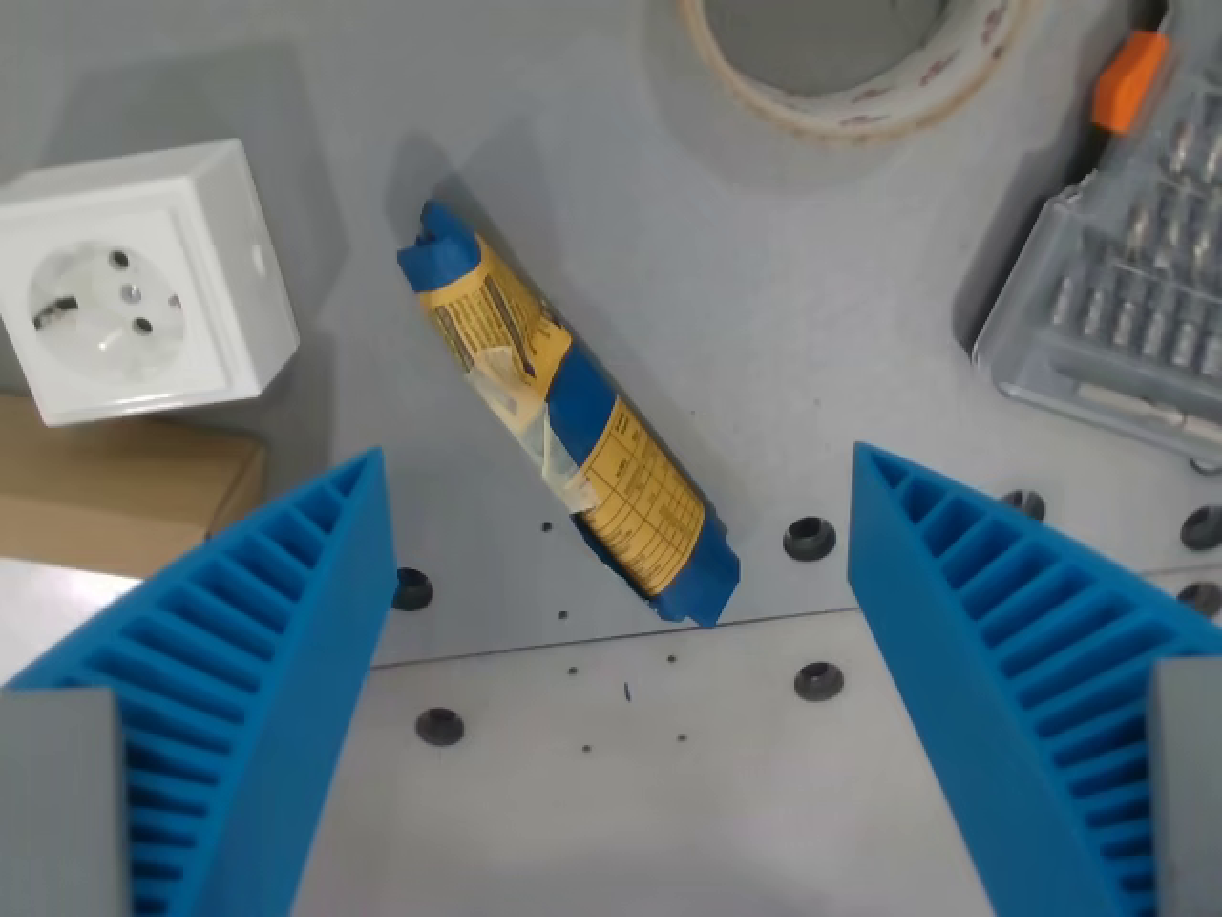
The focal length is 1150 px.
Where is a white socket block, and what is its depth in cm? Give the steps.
Location: (142, 285)
Edges: (124, 158), (162, 409)
Size in pixels = √((162 − 124)² + (409 − 158)²) = 254 px
Real size ≈ 6.9 cm
Depth = focal length × real size / size in pixels = 1150 × 6.9 / 254 = 31.2 cm
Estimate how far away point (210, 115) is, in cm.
32.7
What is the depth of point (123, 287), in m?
0.317
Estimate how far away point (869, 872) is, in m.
0.463
